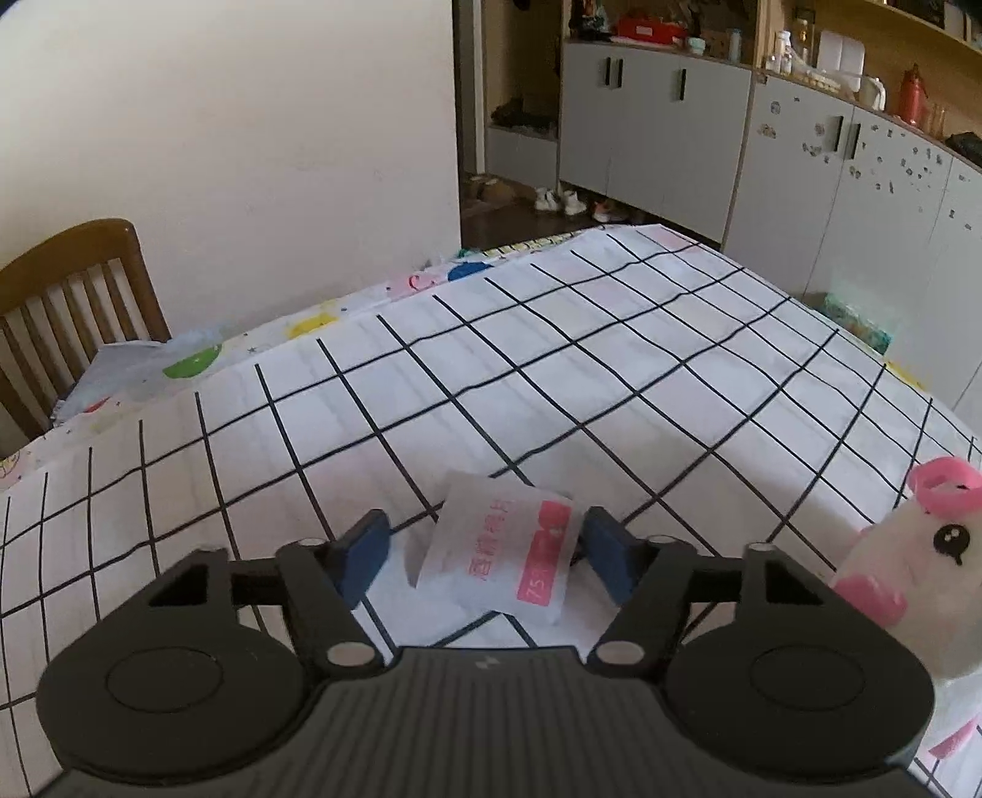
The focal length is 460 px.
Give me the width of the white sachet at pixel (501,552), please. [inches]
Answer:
1.9 in.
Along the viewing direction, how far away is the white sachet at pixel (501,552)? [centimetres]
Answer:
15.3 cm.
